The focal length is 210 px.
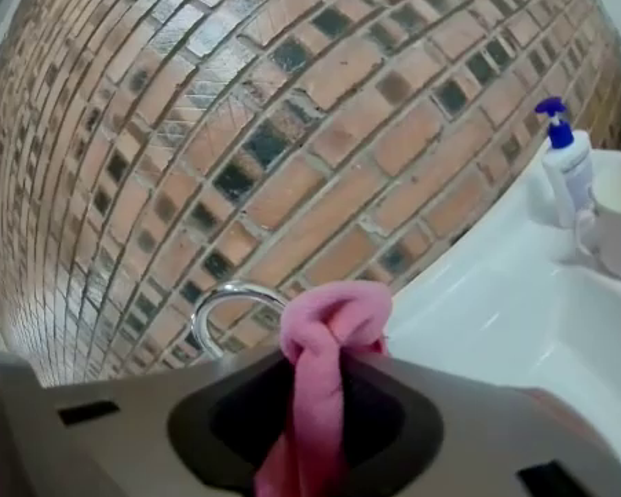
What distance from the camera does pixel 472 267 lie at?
0.263 metres

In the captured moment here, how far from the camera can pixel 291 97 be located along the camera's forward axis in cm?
22.6

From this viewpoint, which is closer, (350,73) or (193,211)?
(350,73)

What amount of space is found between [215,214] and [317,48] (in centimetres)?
26.3

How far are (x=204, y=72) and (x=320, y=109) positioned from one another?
170mm

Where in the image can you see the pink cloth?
(325, 373)

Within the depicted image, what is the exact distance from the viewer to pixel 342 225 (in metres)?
0.283

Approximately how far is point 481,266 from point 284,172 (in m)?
0.312

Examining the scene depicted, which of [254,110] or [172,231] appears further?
[172,231]

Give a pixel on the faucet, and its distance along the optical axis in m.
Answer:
(232,289), 0.229 m

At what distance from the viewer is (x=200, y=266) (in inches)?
12.15

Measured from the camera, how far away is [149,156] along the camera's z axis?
249mm

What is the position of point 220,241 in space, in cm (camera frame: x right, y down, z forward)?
(-13.2, -1.0, 29.4)

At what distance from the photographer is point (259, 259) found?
0.994ft

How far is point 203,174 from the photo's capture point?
10.22 inches

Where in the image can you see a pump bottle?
(566, 167)

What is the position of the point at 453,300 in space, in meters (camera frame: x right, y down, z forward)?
(0.206, 0.077, 0.262)

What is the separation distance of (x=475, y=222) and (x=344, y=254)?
21.9cm

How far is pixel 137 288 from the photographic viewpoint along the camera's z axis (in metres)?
0.329

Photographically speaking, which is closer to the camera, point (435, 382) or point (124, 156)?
point (435, 382)
